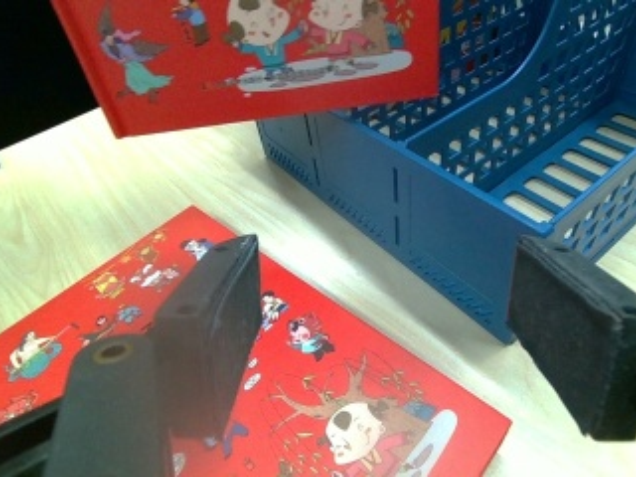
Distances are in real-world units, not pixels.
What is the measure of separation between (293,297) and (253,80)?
0.119 meters

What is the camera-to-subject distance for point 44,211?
378 millimetres

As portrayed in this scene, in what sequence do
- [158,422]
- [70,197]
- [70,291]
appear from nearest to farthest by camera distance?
1. [158,422]
2. [70,291]
3. [70,197]

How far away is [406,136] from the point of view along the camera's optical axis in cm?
34.4

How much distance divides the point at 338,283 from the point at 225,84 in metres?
0.134

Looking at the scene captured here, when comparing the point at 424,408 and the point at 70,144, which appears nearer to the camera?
the point at 424,408

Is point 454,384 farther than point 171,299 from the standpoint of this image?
Yes

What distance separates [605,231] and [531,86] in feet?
0.333

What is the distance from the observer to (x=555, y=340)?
0.266 feet

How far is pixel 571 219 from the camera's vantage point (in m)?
0.178

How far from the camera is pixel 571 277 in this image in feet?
0.254

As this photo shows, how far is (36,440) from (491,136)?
0.270 metres

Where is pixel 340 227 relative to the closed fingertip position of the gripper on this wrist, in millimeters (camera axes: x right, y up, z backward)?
(0, 14, -197)

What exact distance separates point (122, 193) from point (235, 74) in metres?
0.200

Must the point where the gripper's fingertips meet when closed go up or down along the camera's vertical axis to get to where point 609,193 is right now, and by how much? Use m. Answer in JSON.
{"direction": "up", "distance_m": 0.028}

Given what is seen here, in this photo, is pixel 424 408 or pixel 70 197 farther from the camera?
pixel 70 197

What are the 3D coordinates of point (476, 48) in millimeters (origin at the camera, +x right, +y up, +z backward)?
(129, 154, -342)

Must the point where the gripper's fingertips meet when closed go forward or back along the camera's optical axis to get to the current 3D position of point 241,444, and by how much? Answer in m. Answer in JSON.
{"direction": "forward", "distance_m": 0.080}

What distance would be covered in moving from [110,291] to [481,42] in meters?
0.332

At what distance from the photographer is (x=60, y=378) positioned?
236 mm

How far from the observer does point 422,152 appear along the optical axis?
23.6 cm

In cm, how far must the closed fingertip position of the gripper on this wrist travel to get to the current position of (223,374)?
5.1

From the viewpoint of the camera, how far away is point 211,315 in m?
0.073

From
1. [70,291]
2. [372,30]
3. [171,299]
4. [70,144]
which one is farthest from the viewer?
[70,144]

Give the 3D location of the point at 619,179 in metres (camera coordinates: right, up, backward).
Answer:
(0.142, 0.028, -0.194)

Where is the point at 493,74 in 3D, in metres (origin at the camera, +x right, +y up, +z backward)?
(0.157, 0.146, -0.373)

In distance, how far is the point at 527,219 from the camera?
0.563ft
